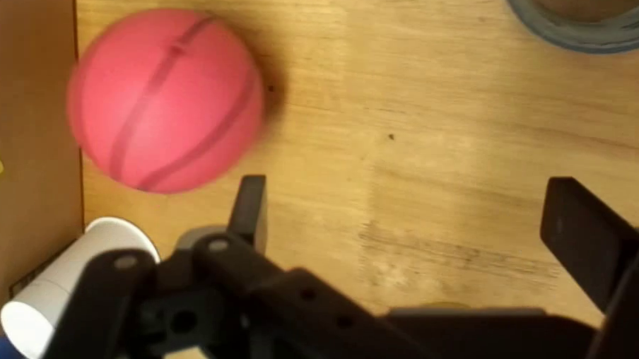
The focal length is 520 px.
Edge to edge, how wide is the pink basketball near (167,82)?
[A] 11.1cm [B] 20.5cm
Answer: A
